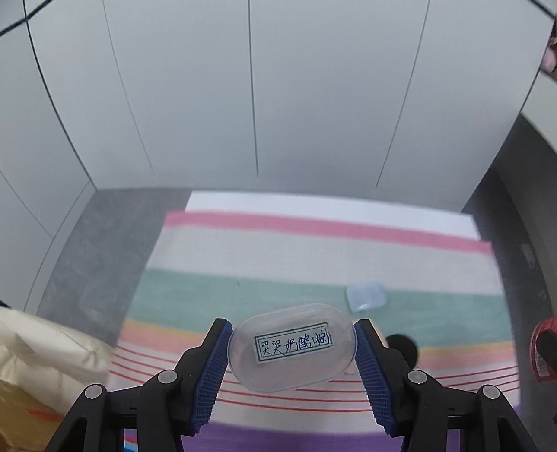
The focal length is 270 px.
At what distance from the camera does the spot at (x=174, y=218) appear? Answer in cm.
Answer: 42.3 cm
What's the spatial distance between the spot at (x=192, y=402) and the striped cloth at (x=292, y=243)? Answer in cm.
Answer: 32.1 cm
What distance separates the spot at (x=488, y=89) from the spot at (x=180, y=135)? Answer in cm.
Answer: 104.4 cm
